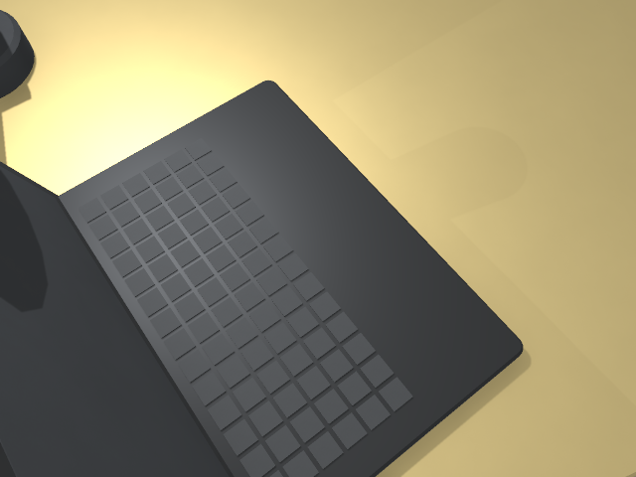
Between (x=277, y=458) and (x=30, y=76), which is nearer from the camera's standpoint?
(x=277, y=458)

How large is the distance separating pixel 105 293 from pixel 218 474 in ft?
0.462

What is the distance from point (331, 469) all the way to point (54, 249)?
0.723 ft

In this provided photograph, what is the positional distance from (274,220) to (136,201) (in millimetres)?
109

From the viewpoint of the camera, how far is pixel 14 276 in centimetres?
29.0

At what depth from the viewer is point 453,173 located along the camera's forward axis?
0.466 metres

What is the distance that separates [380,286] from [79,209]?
0.237 m

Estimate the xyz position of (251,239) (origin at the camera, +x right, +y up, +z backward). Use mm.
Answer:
(-49, -1, -426)

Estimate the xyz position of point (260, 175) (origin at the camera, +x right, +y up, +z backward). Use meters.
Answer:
(-0.045, 0.050, -0.454)

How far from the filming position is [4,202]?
1.140ft

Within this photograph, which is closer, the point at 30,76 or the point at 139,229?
the point at 139,229

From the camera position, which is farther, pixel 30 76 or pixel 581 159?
pixel 30 76

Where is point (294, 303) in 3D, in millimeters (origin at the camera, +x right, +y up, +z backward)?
(-16, -46, -402)

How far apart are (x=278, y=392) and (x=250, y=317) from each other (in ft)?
0.181

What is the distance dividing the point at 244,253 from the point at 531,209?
0.225m

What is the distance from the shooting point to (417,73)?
51.8cm

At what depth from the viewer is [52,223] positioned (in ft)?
1.288

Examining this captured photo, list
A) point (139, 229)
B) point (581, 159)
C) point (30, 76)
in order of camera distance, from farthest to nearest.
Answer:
point (30, 76) > point (581, 159) > point (139, 229)

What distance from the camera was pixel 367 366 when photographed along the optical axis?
38.0 centimetres

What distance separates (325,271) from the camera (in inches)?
16.30

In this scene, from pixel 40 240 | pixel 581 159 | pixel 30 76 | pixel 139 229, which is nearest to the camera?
pixel 40 240

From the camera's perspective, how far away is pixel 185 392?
0.375 m

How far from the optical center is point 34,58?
1.735 feet
